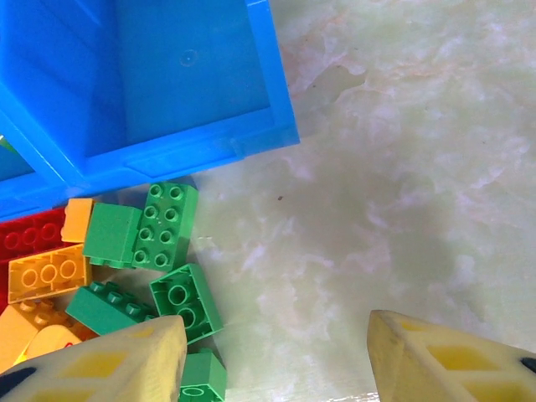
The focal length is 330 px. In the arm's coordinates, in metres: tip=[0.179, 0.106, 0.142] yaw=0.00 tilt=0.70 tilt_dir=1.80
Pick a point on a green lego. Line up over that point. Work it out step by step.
Green lego: pixel (162, 242)
Spot straight below the gripper: (313, 302)
Gap right in the picture ~ -0.099 m
Gap up in the picture ~ 0.042 m
Picture right, in the arm's axes = (cos(yaw), sin(yaw)) = (cos(0.00), sin(0.00)) = (1.000, 0.000)
Picture up, in the arm's axes = (-sin(yaw), cos(yaw)) = (0.000, 1.000)
Move = gap right * picture right + gap up * picture up = -0.099 * (1.000, 0.000) + 0.042 * (0.000, 1.000) = (-0.099, 0.042) m
New position = tip + move = (0.179, 0.106) + (-0.099, 0.042) = (0.080, 0.148) m
Length of the move = sqrt((-0.099)**2 + 0.042**2) = 0.108 m
Lined up before the move (within 0.02 m)? 0.108 >= 0.02, so no
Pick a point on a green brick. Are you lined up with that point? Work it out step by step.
Green brick: pixel (112, 232)
Spot straight below the gripper: (313, 302)
Gap right in the picture ~ -0.133 m
Gap up in the picture ~ 0.049 m
Picture right, in the arm's axes = (cos(yaw), sin(yaw)) = (cos(0.00), sin(0.00)) = (1.000, 0.000)
Picture up, in the arm's axes = (-sin(yaw), cos(yaw)) = (0.000, 1.000)
Move = gap right * picture right + gap up * picture up = -0.133 * (1.000, 0.000) + 0.049 * (0.000, 1.000) = (-0.133, 0.049) m
New position = tip + move = (0.179, 0.106) + (-0.133, 0.049) = (0.046, 0.155) m
Length of the move = sqrt((-0.133)**2 + 0.049**2) = 0.142 m
Lined up (within 0.02 m)? 0.142 >= 0.02, so no
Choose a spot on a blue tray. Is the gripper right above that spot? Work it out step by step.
Blue tray: pixel (126, 92)
Spot straight below the gripper: (313, 302)
Gap right in the picture ~ -0.154 m
Gap up in the picture ~ 0.178 m
Picture right, in the arm's axes = (cos(yaw), sin(yaw)) = (cos(0.00), sin(0.00)) = (1.000, 0.000)
Picture up, in the arm's axes = (-sin(yaw), cos(yaw)) = (0.000, 1.000)
Move = gap right * picture right + gap up * picture up = -0.154 * (1.000, 0.000) + 0.178 * (0.000, 1.000) = (-0.154, 0.178) m
New position = tip + move = (0.179, 0.106) + (-0.154, 0.178) = (0.025, 0.284) m
Length of the move = sqrt((-0.154)**2 + 0.178**2) = 0.235 m
Lined up (within 0.02 m)? 0.235 >= 0.02, so no
